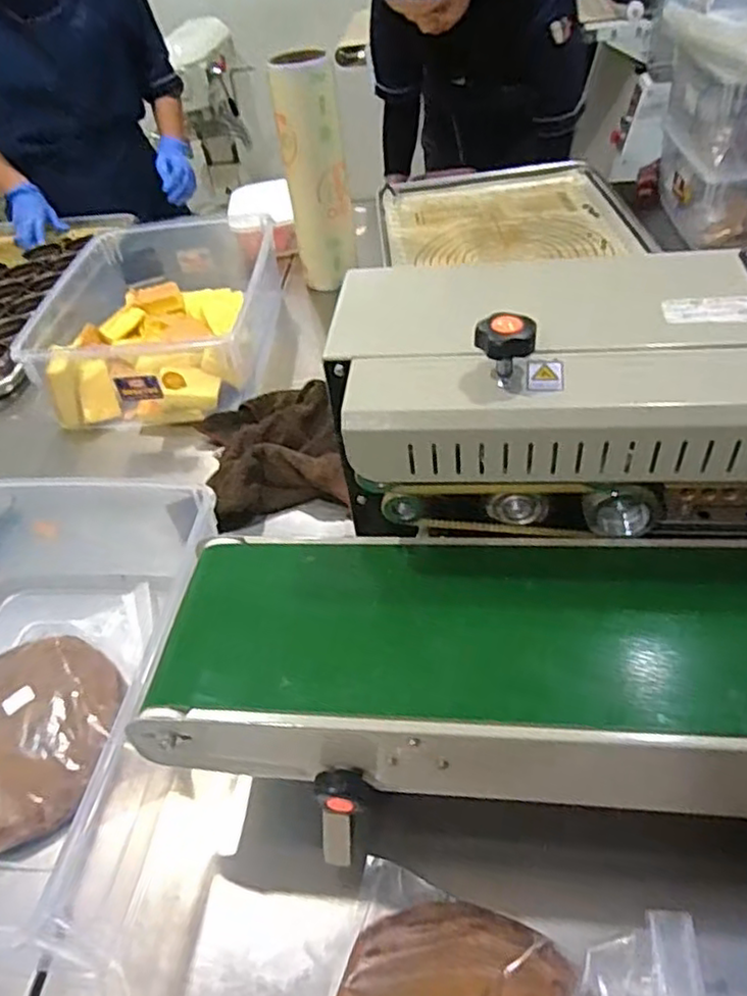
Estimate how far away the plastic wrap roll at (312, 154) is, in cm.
101.4
